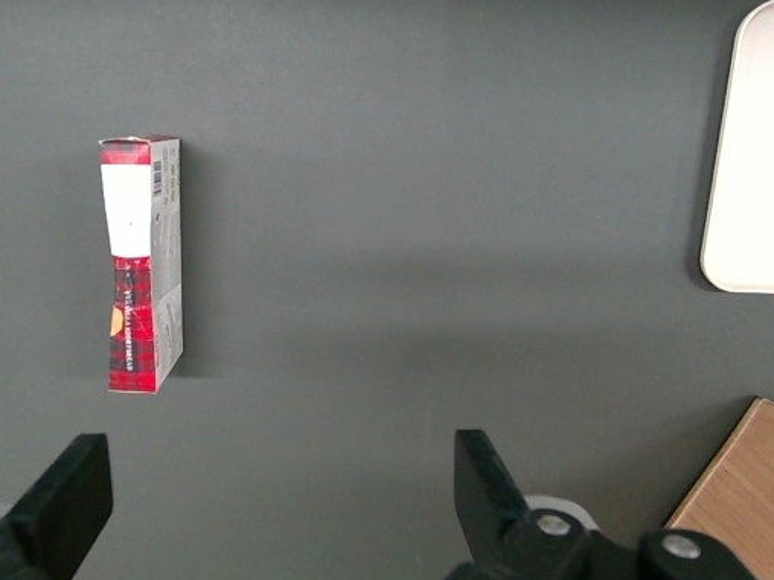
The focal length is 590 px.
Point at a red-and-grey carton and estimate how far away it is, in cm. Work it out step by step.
Location: (142, 264)
Opposite edges: (138, 137), (146, 393)
Apparent size = sqrt((146 - 138)^2 + (393 - 137)^2) = 256 px
Physical size: about 20.3 cm
Depth = focal length * physical size / apparent size = 590 * 20.3 / 256 = 46.8 cm
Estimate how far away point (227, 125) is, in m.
0.519
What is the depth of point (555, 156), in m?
0.527
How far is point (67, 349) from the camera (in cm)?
55.9
